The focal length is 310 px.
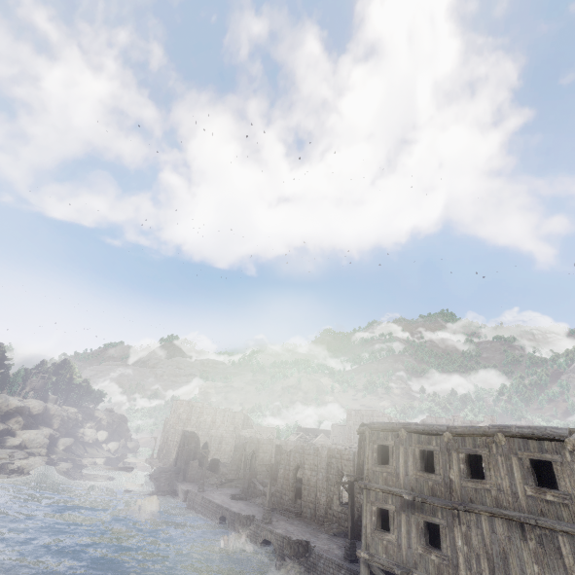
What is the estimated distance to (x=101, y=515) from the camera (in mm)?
34683

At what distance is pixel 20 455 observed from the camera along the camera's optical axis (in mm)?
64156

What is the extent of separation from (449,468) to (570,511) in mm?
4003

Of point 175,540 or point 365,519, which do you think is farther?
point 175,540

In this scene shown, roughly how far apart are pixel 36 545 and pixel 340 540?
24509 millimetres

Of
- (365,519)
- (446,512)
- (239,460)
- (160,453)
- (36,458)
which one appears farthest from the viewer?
(36,458)

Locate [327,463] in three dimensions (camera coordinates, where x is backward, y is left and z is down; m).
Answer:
(-31.51, -4.11, 17.96)

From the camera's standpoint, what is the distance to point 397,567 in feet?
43.4

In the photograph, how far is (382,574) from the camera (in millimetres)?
14079

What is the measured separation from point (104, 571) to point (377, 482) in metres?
21.2

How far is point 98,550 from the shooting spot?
25765mm

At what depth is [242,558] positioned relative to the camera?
83.2 feet

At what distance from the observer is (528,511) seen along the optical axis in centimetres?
1104

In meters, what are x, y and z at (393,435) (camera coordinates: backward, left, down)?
(-15.85, -5.46, 7.64)

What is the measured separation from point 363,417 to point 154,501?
33.3m

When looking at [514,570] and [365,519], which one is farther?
[365,519]

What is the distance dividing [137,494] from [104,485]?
9.62 meters

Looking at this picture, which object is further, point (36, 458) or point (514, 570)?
point (36, 458)

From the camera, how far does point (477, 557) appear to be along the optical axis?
11.6 meters

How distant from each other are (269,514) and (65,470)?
5492 cm

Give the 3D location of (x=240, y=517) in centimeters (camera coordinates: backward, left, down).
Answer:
(-3119, 457, 2296)

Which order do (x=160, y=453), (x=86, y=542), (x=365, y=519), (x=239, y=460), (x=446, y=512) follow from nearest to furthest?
(x=446, y=512), (x=365, y=519), (x=86, y=542), (x=239, y=460), (x=160, y=453)

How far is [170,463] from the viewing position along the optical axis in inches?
2397
